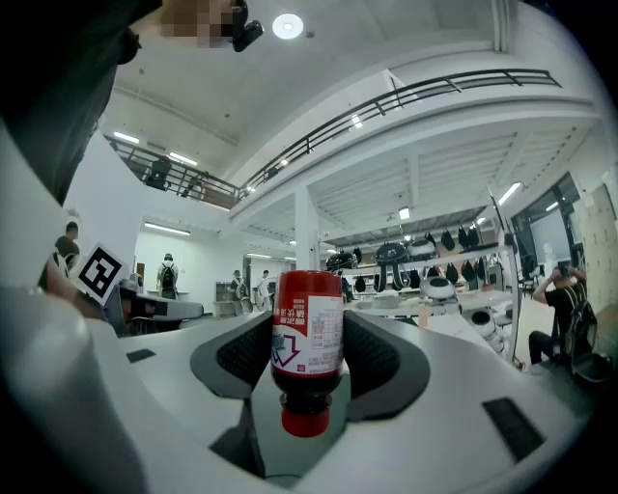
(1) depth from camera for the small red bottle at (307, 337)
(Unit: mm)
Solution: About 72 mm.
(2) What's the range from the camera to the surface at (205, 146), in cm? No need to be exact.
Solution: It's roughly 399 cm from the lens.
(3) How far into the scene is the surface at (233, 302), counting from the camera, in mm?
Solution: Approximately 4130 mm.
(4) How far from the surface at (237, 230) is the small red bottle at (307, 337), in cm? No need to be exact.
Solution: Approximately 412 cm.
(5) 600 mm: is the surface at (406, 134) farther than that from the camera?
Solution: yes
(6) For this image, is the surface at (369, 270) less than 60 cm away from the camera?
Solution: no
